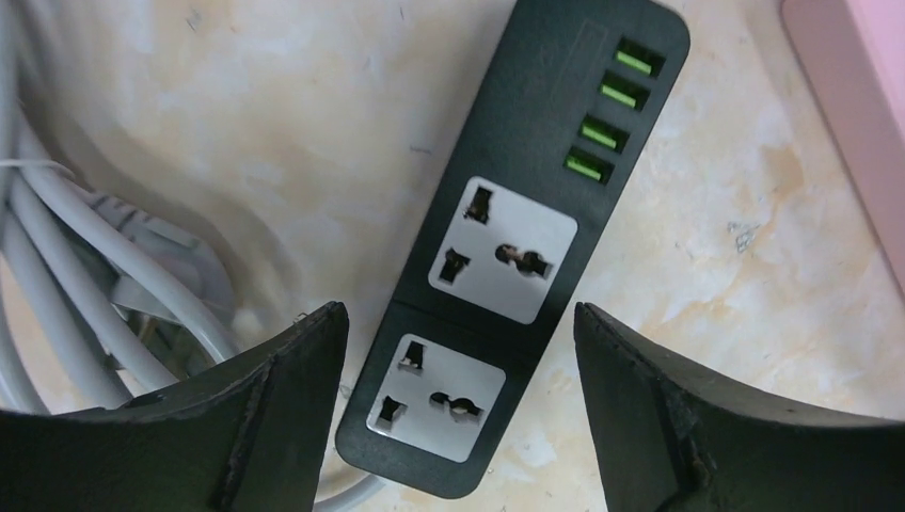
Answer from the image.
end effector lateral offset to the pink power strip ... right 10.9 centimeters
